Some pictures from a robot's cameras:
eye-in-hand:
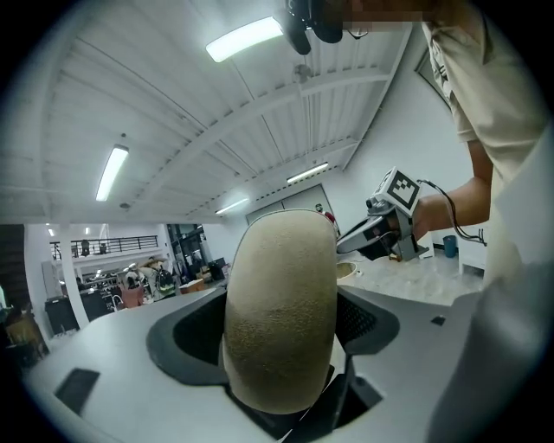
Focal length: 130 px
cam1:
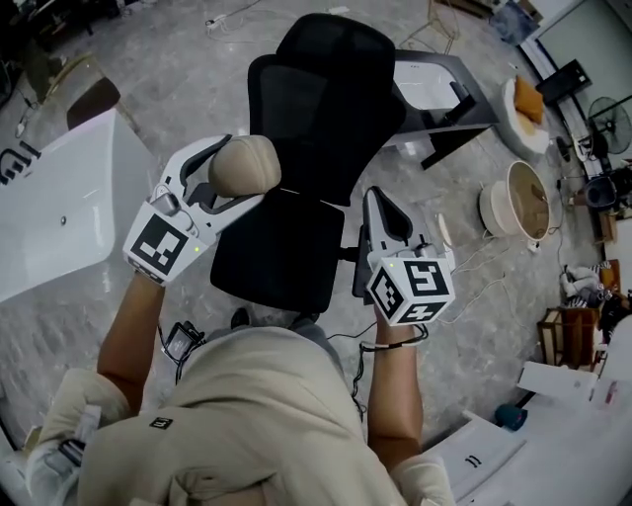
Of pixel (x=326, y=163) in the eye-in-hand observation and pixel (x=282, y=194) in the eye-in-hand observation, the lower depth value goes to pixel (x=326, y=163) in the eye-in-hand observation.
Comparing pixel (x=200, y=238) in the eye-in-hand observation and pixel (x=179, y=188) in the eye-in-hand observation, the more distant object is pixel (x=200, y=238) in the eye-in-hand observation.
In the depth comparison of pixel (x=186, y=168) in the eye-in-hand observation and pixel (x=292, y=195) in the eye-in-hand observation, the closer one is pixel (x=186, y=168) in the eye-in-hand observation.
